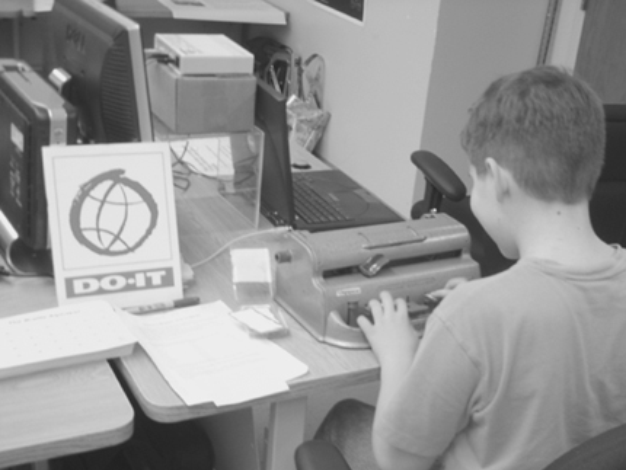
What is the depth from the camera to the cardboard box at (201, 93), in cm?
172.9
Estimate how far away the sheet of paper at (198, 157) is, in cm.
191.0
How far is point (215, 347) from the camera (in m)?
1.35
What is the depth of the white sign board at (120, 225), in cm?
145.8
